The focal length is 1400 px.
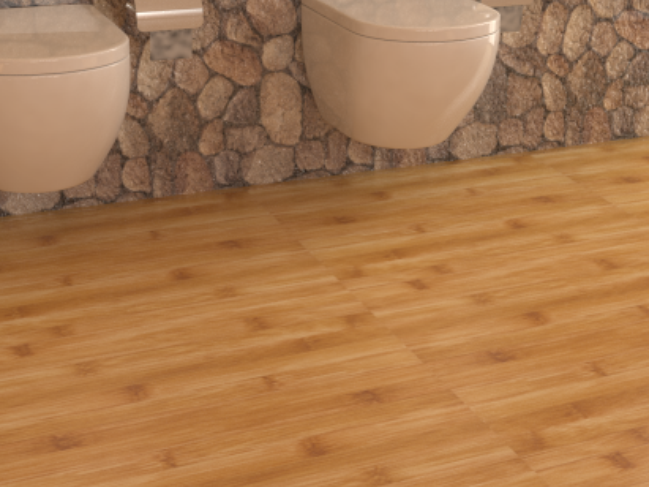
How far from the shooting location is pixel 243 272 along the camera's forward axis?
3151mm

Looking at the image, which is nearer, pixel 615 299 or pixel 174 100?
pixel 615 299

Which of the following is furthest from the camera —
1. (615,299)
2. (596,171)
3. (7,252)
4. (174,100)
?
(596,171)

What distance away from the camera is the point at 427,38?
3.15 meters

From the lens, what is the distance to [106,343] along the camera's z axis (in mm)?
2819

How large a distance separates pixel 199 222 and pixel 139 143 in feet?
0.84

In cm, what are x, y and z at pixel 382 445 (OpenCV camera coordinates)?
(10, 35, 242)

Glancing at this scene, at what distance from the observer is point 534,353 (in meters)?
2.74

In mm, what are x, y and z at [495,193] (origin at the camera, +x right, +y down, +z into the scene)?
(444, -130, 3633)

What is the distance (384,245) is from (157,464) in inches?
41.8

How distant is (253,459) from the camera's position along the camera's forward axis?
2.39 m

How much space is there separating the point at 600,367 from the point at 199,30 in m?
1.39

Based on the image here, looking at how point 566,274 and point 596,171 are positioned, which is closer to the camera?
point 566,274

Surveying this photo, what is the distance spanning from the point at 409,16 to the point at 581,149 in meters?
0.95

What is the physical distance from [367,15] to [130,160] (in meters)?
0.71

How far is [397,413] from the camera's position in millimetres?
2523

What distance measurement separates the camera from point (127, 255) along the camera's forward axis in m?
3.26

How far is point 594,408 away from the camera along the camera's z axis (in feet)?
8.26

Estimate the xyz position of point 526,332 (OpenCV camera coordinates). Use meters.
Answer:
(0.41, 0.18, 2.83)

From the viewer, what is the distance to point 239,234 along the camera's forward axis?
337cm

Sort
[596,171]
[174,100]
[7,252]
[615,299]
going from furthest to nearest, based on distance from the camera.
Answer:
[596,171] > [174,100] > [7,252] > [615,299]

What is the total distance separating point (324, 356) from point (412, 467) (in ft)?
1.49

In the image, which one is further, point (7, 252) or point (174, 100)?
point (174, 100)
